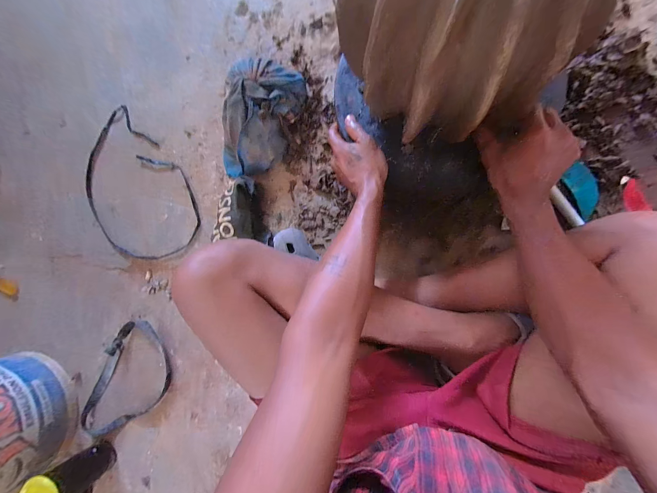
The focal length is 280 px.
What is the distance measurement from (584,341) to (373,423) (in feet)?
0.84

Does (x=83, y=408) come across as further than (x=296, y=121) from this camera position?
Yes

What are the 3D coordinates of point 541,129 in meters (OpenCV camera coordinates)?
(0.249, -0.137, 0.326)

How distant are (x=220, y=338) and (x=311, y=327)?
0.14m

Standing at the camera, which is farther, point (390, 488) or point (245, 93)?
point (245, 93)

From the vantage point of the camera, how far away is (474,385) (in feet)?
1.25

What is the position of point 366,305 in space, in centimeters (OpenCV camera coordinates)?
(4.5, 7.0, 33.1)

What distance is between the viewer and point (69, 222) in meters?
0.66

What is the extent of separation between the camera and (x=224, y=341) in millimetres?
352

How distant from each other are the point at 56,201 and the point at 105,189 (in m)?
0.12

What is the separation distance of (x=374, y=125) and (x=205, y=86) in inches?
15.94

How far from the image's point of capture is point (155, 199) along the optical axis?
0.63m

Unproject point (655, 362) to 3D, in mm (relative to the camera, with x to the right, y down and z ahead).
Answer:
(308, 109, 262)

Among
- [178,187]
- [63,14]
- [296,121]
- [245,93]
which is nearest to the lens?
[245,93]

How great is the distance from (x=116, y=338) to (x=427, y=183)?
737 mm

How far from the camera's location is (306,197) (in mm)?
569

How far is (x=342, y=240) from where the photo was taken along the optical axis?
1.199 ft

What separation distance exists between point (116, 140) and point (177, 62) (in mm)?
230

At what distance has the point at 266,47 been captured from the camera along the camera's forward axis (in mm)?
599

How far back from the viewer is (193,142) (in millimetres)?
616

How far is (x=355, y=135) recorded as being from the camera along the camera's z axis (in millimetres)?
443

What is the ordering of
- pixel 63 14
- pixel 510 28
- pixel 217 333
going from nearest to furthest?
pixel 510 28 < pixel 217 333 < pixel 63 14

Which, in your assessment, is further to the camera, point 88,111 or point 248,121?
point 88,111
